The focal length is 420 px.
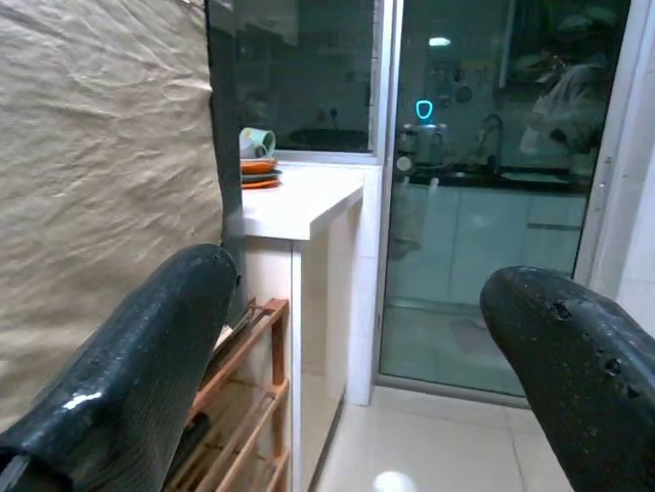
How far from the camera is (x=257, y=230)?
751 mm

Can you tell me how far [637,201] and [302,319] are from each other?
814 millimetres

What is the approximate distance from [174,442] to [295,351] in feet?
2.524

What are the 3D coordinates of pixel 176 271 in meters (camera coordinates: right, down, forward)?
(-0.028, 0.005, 0.080)

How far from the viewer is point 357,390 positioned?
1.236 meters

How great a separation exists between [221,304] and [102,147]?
1.121 feet

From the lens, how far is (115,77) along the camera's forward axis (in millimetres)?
378

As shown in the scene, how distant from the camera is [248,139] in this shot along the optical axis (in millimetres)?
1001

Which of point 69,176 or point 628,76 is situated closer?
point 69,176

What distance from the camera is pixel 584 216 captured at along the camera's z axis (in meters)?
1.077

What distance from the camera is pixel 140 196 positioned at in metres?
0.415

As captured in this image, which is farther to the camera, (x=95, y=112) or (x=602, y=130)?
(x=602, y=130)

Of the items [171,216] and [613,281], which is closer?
[171,216]

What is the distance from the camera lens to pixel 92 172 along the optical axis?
362mm

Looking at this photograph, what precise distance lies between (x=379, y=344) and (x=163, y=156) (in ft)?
3.238

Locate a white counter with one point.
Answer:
[306, 206]

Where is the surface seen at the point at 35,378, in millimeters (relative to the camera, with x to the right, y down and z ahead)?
(-227, 105, 327)

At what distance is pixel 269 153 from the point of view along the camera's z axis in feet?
3.423
